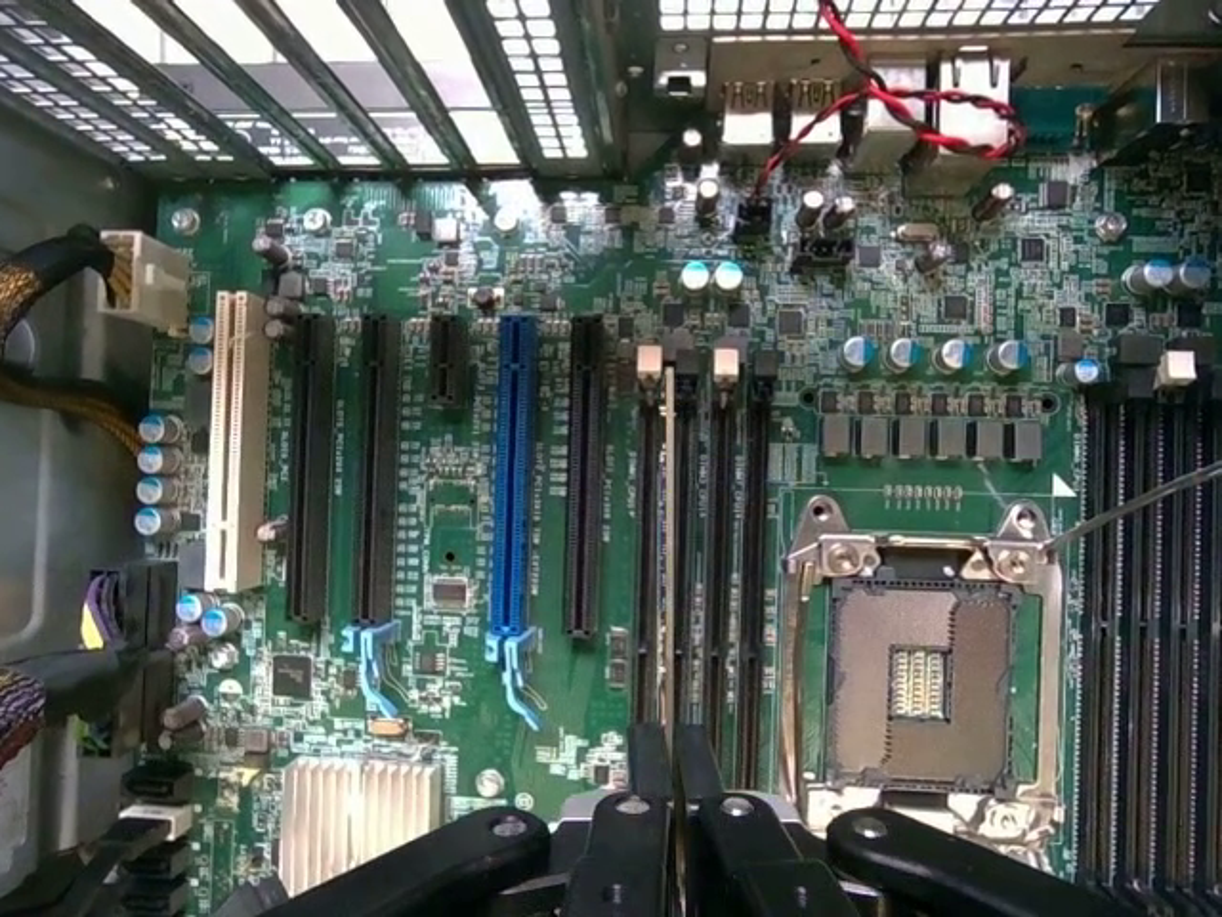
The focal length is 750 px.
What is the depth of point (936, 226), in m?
0.211
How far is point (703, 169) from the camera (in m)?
0.218
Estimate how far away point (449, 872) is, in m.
0.083
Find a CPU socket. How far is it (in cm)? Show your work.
Position in the image: (921, 658)
Opposite edges: (782, 676), (1060, 684)
Apparent span = √((1060 − 782)² + (684 − 676)²) = 278 px
Actual span ≈ 7.7 cm
Distance = focal length × actual span ÷ apparent span = 750 × 7.7 ÷ 278 = 20.8 cm
